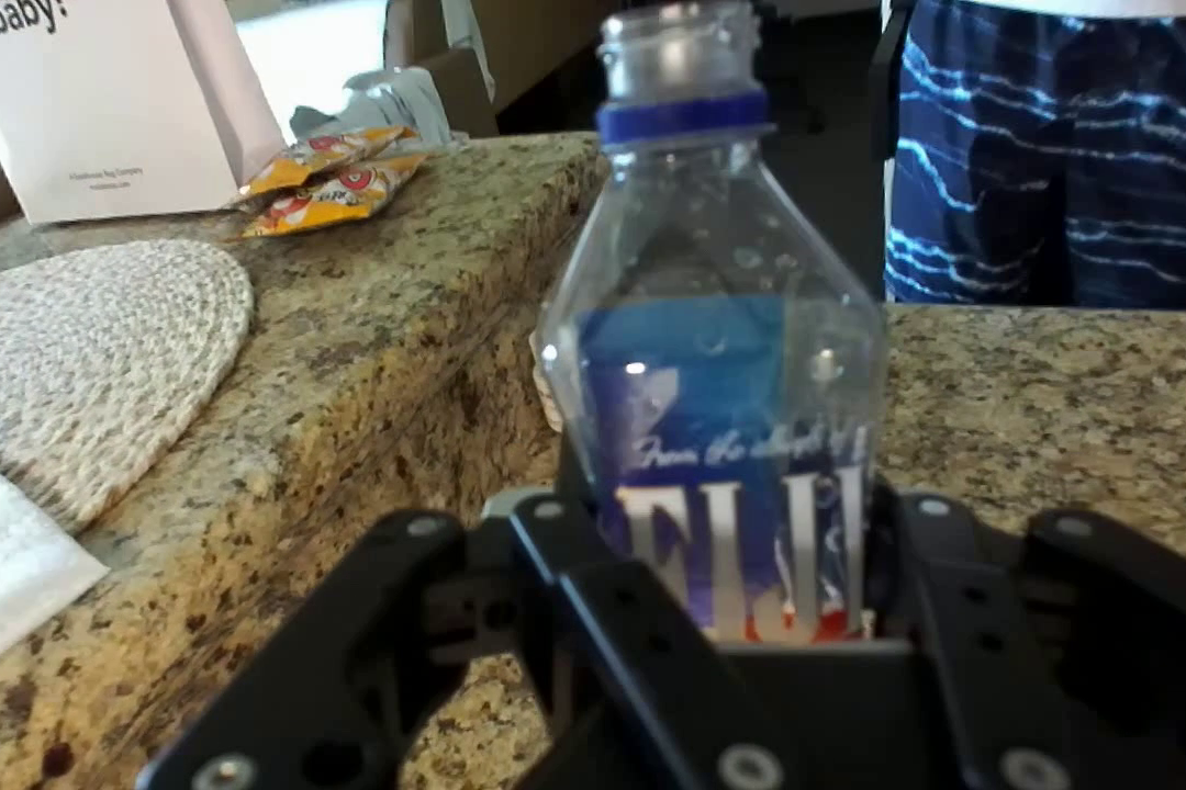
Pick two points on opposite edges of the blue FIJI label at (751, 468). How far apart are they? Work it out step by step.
Real size ≈ 4.4 cm
Endpoints: (596, 478), (867, 462)
Size in the image = sqrt((867 - 596)^2 + (478 - 462)^2) = 271 px
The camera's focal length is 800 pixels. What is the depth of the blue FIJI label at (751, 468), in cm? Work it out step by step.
Distance = focal length * real size / size in the image = 800 * 4.4 / 271 = 13.0 cm
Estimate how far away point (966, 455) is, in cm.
36.5
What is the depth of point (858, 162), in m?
2.55
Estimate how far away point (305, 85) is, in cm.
219.5
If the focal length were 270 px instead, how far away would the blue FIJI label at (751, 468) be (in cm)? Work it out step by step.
Distance = focal length * real size / size in the image = 270 * 4.4 / 271 = 4.4 cm
